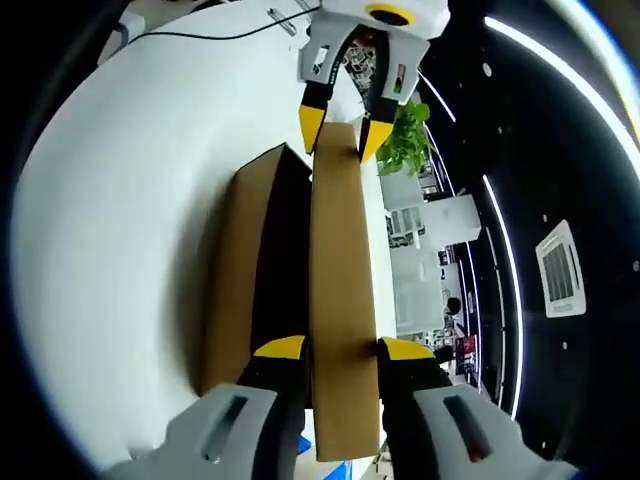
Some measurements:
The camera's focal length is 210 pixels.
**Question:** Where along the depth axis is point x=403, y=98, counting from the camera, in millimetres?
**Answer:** That's 145 millimetres.

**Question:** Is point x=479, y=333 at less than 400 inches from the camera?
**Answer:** yes

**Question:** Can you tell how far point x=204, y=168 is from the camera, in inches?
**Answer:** Roughly 8.3 inches.

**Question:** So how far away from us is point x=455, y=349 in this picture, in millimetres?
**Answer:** 2617 millimetres, roughly.

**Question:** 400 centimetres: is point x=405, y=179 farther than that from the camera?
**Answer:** no

